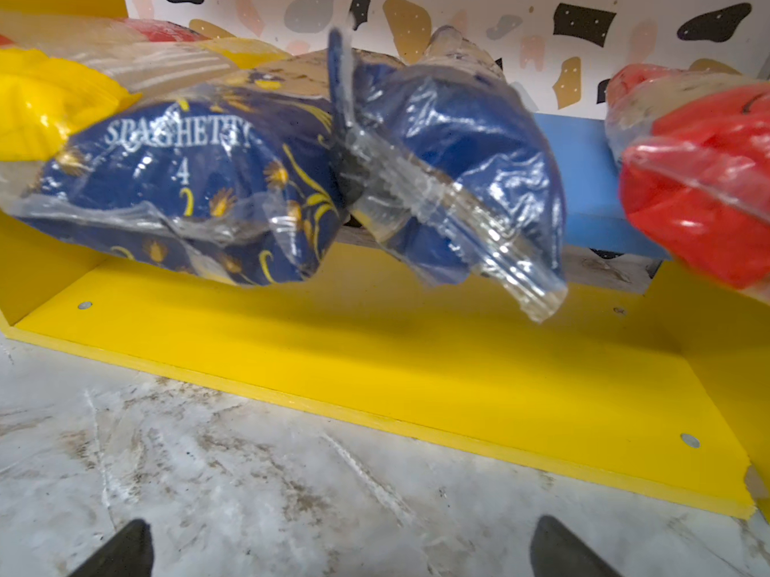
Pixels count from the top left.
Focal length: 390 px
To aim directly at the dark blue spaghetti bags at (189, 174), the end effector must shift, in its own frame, up.
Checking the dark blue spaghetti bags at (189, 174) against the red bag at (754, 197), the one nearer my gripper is the dark blue spaghetti bags.
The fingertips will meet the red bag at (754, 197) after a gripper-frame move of 9.7 cm to the right, 7.1 cm up and 3.0 cm forward.
